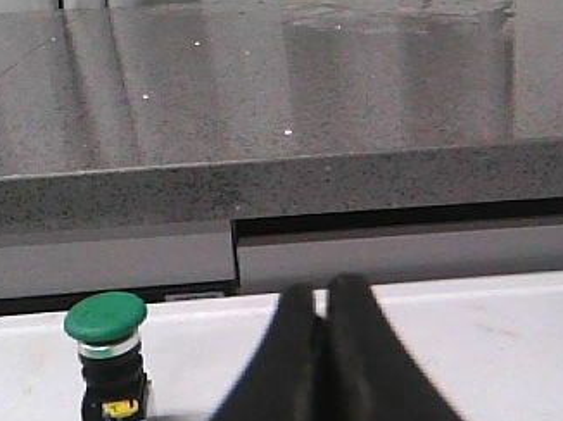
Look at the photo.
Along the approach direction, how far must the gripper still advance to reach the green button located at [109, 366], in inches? Approx. 9.1 inches.
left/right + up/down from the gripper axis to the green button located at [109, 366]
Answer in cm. Move 10.1 centimetres to the left and 17.9 centimetres down.
